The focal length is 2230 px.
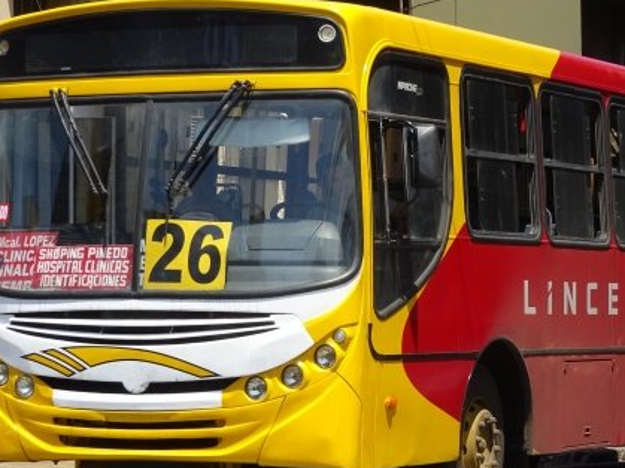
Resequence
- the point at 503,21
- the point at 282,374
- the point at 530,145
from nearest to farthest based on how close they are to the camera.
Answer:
1. the point at 282,374
2. the point at 530,145
3. the point at 503,21

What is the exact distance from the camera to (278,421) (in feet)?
40.1

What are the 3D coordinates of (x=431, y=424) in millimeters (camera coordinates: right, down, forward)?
(704, 1122, 13131)

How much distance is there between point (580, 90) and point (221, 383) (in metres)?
4.31

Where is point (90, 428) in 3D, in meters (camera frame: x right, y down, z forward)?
(-1.25, 1.10, 12.56)

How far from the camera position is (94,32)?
13.2 metres

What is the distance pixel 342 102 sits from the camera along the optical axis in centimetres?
1248

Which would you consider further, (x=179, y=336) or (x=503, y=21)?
(x=503, y=21)

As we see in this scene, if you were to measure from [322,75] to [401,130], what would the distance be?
0.59 m

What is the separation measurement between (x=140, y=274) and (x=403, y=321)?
1.54 meters

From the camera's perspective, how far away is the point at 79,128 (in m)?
13.0

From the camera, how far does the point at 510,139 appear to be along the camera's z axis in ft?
47.1

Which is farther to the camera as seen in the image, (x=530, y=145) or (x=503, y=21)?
(x=503, y=21)

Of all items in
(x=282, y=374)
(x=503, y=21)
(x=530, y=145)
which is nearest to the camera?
(x=282, y=374)

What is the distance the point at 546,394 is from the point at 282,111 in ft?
10.6

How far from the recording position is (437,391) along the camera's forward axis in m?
13.2

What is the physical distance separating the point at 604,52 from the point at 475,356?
53.5 feet

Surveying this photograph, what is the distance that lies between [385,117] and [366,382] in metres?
1.55

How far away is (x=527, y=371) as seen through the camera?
566 inches

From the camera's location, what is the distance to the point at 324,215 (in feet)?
40.5

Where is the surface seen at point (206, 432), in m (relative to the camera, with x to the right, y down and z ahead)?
(-0.58, 1.10, 12.31)

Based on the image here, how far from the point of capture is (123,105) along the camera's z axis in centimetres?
1287
